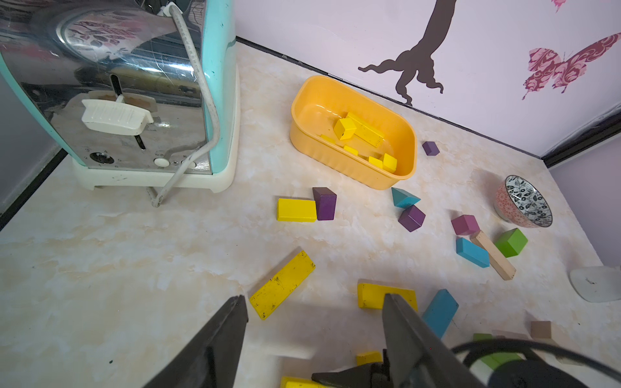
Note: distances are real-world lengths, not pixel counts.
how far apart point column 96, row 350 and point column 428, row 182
0.563 metres
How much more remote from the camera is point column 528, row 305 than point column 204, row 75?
0.223 metres
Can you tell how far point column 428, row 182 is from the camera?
0.482 metres
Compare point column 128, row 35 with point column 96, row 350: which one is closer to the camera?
point column 128, row 35
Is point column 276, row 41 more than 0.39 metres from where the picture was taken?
yep
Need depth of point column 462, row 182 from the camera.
0.522 metres
